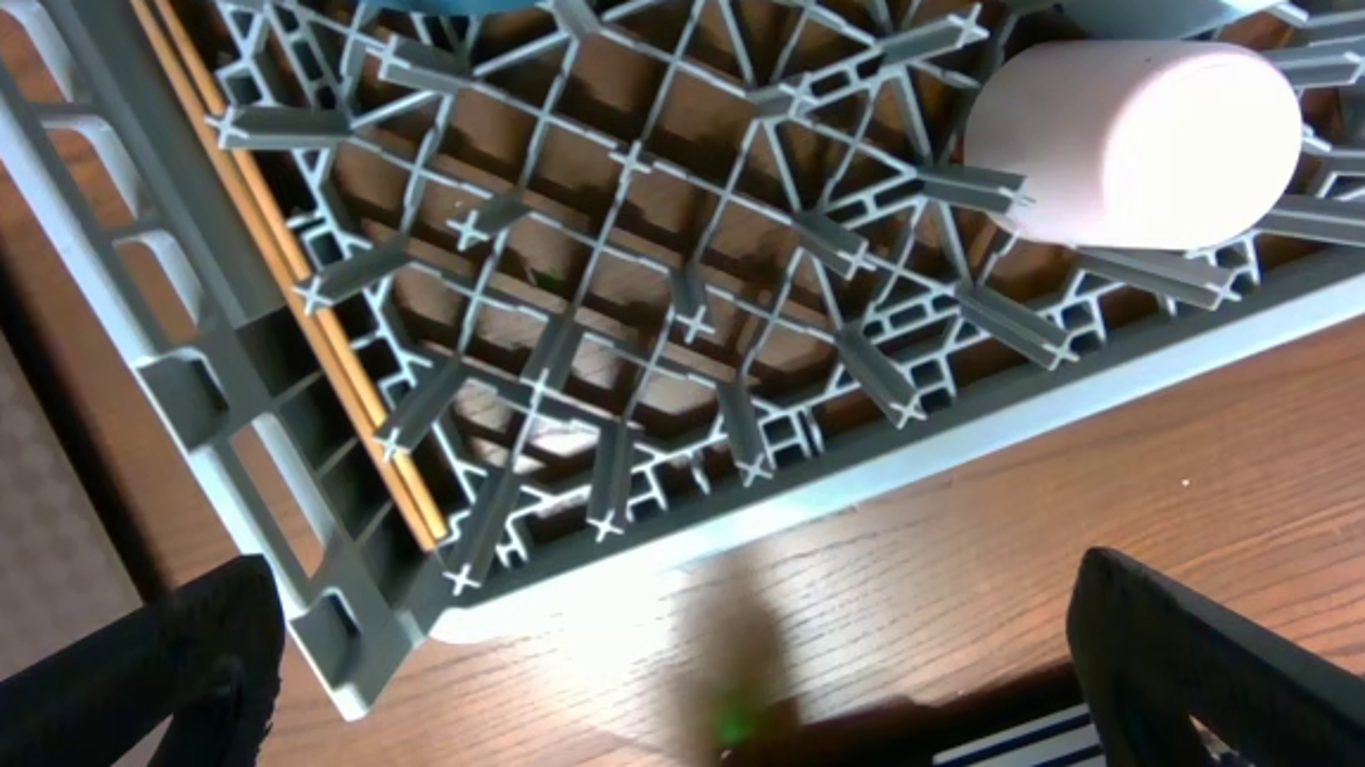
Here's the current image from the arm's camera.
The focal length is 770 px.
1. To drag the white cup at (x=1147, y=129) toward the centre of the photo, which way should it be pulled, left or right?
left
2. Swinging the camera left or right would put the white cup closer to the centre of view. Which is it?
right
